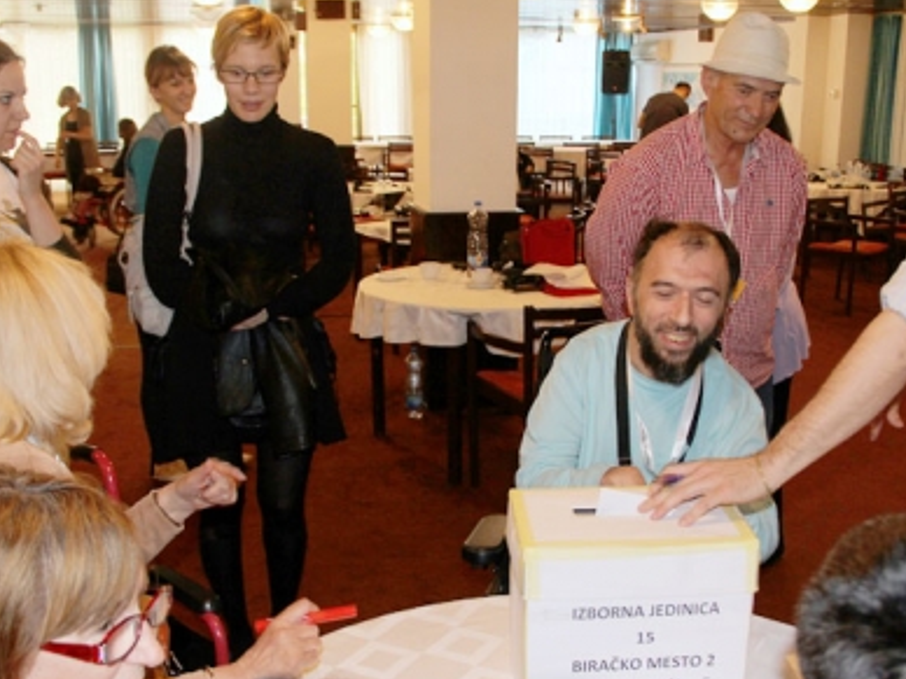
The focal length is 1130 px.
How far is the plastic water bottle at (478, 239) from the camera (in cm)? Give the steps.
Endpoints: (477, 200), (477, 269)
Real size ≈ 35.3 cm
Size in pixels = 269 − 200 = 69 px
Depth = focal length × real size ÷ size in pixels = 1130 × 35.3 ÷ 69 = 578.1 cm
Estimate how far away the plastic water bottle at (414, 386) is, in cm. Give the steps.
Endpoints: (413, 344), (416, 419)
Real size ≈ 39.8 cm
Size in pixels = √((416 − 413)² + (419 − 344)²) = 75 px
Depth = focal length × real size ÷ size in pixels = 1130 × 39.8 ÷ 75 = 599.7 cm
